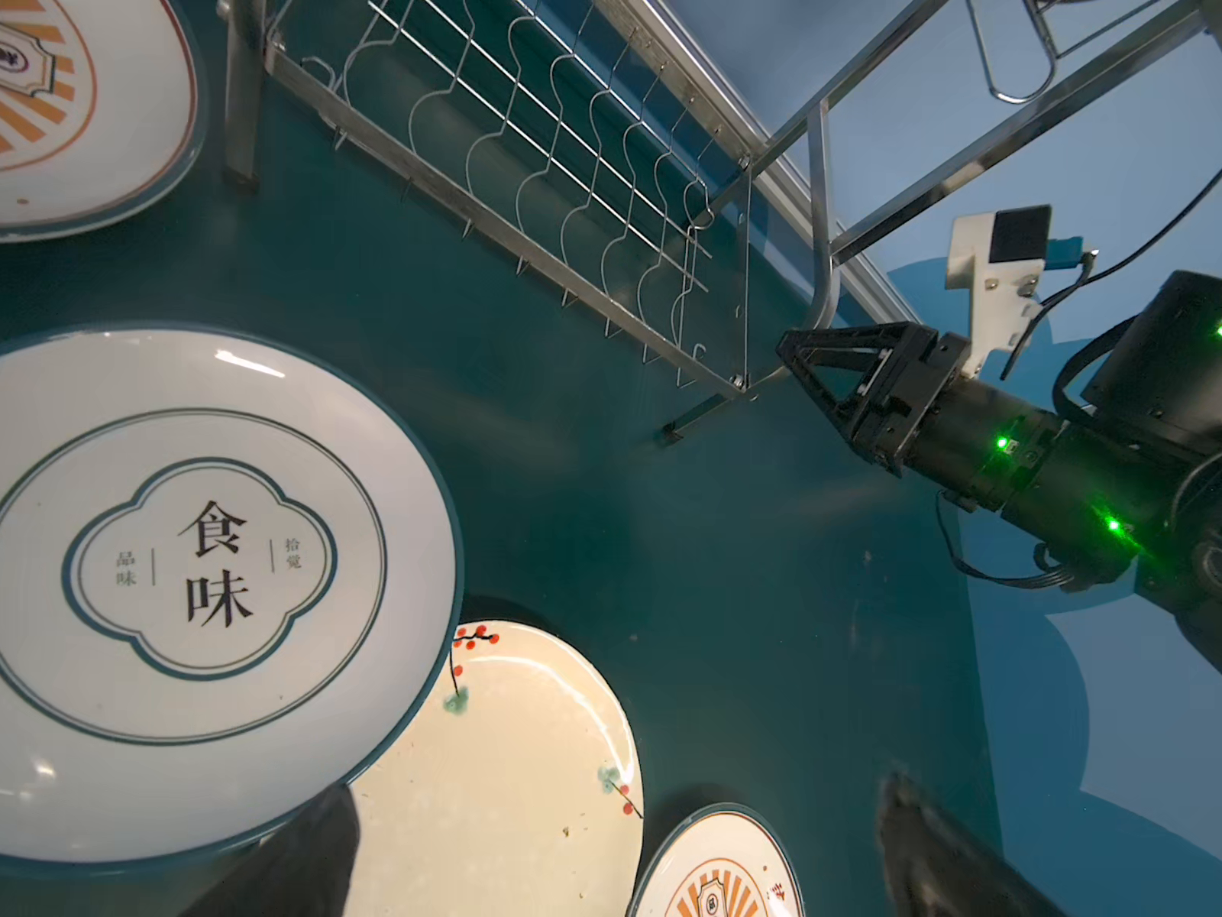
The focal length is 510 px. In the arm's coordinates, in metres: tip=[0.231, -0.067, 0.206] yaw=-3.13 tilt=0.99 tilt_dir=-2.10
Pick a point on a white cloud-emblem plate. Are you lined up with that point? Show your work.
White cloud-emblem plate: at (179, 556)
Where the gripper would land, going straight down: (375, 749)
Offset right in the image ≈ -0.077 m
Offset up in the image ≈ 0.070 m
Image right, in the arm's axes = (cos(yaw), sin(yaw)) = (cos(-3.13), sin(-3.13)) = (-1.000, -0.012)
Image up, in the arm's axes = (-sin(yaw), cos(yaw)) = (0.012, -1.000)
Move = offset right * image right + offset up * image up = -0.077 * (-1.000, -0.012) + 0.070 * (0.012, -1.000) = (0.078, -0.069) m
Goal = tip + move = (0.231, -0.067) + (0.078, -0.069) = (0.309, -0.136) m
Distance to move = sqrt(0.078^2 + (-0.069)^2) = 0.104 m
Lined up (within 0.02 m)? 0.104 >= 0.02, so no
